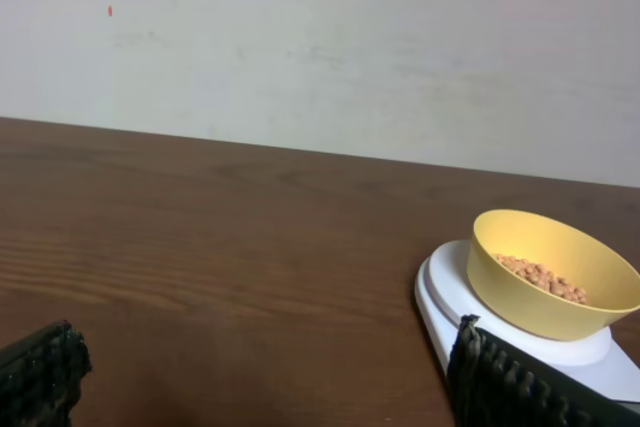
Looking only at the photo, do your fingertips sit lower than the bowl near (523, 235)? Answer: yes
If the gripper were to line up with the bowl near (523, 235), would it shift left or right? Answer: right
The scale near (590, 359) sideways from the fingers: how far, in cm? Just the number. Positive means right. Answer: +23
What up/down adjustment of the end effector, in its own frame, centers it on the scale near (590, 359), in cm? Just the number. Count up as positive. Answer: -15
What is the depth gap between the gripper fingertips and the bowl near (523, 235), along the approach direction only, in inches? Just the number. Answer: 9
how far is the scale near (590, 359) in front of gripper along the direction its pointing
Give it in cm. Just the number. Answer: 13
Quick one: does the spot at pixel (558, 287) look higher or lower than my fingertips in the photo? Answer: higher
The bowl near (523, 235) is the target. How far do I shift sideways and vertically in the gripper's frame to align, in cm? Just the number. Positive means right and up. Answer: +22, -10
